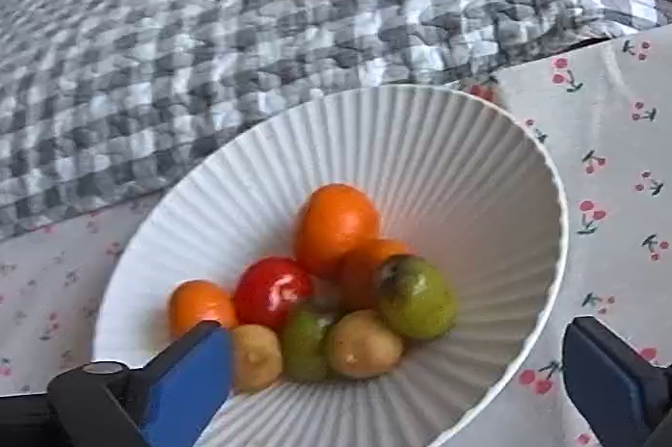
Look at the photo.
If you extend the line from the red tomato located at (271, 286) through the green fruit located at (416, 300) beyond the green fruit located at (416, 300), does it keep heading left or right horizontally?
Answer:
Right.
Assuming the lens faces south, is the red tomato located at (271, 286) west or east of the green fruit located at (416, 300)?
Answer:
East.
